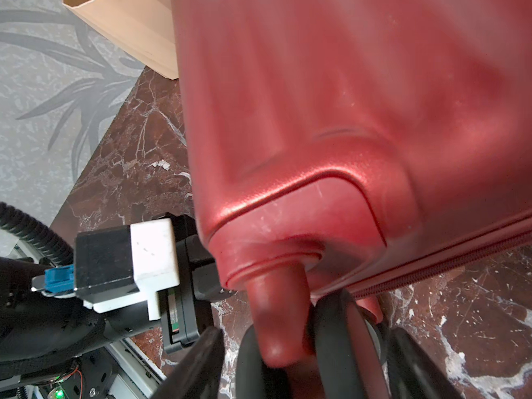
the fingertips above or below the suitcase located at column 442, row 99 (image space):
Below.
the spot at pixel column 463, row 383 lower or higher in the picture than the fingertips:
Lower.
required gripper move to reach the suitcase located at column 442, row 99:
Right 4 cm / up 7 cm / forward 3 cm.
